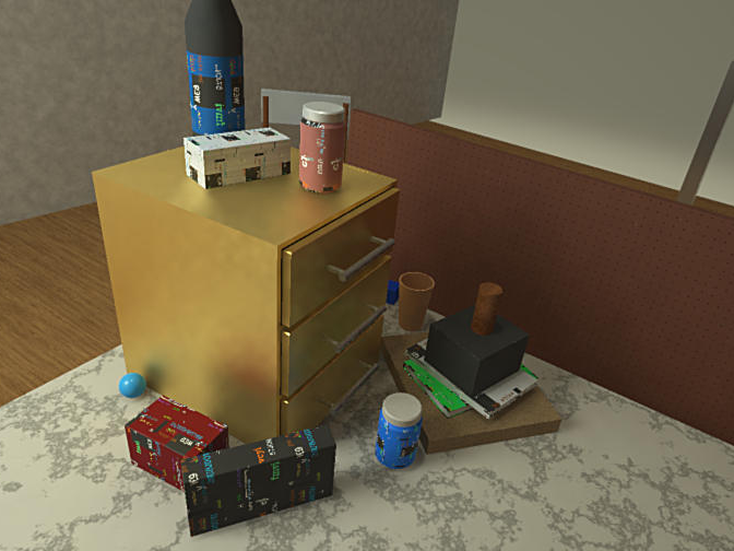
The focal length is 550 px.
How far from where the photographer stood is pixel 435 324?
90.8 centimetres

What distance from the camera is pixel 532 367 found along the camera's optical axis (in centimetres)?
104.5

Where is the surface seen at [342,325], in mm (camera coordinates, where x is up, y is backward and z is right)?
(-74, -823, -36)

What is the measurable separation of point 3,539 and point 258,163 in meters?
0.559

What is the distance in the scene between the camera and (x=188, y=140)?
29.47 inches

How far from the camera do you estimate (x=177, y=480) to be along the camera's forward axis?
0.753 metres

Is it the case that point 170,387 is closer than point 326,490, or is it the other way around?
point 326,490

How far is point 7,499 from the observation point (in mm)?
733

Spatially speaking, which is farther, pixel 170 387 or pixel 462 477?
pixel 170 387

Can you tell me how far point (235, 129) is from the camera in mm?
822

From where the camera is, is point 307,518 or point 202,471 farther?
point 307,518

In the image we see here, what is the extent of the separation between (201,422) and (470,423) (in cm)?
40.2

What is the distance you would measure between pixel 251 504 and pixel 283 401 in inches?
5.24

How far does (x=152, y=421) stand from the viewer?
76.2 cm

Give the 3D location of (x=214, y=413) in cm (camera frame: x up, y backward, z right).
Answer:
(-20.9, -84.8, -22.9)

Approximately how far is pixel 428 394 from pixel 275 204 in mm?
407

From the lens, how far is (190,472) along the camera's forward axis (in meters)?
0.665

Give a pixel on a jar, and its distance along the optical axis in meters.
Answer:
(399, 431), 0.771 meters

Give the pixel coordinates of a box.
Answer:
[474,351]
